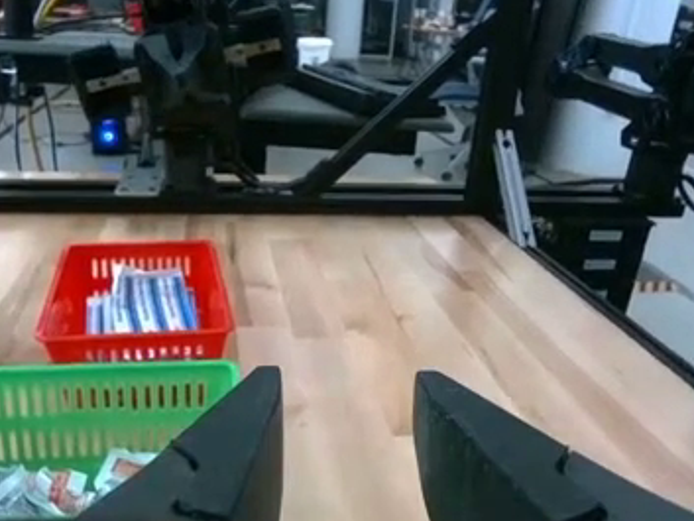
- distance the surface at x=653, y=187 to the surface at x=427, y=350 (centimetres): 46.7
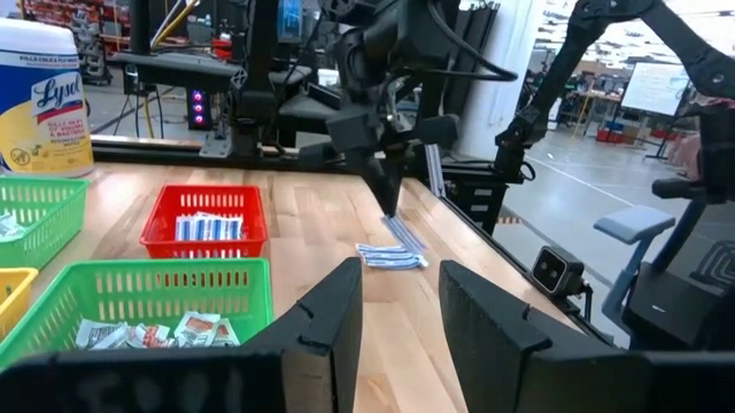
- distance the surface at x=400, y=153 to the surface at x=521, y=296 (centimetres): 21.8
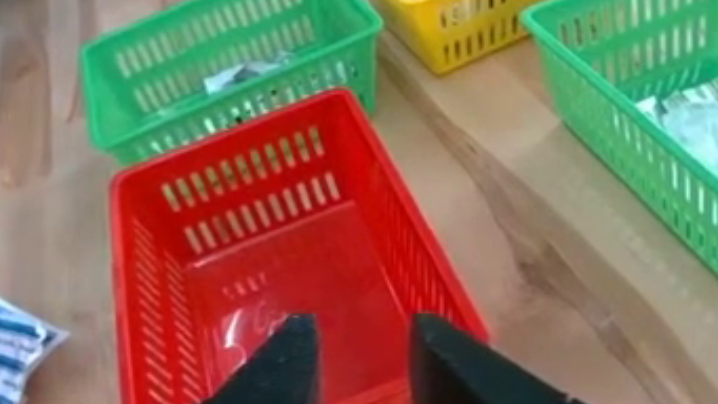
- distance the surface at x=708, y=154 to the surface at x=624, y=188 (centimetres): 3.6
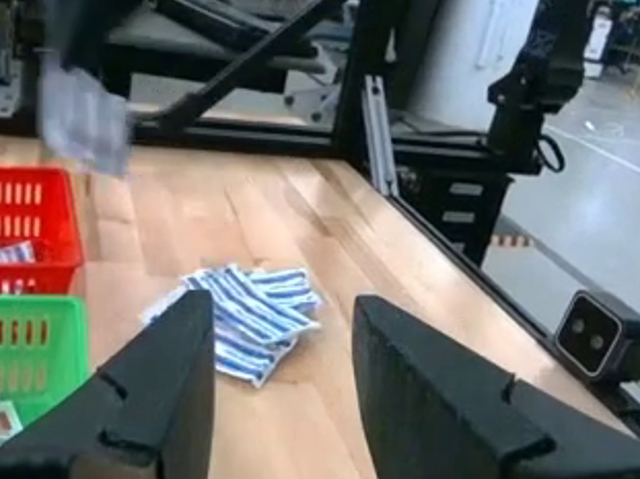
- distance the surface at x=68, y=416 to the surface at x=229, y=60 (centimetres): 93.0
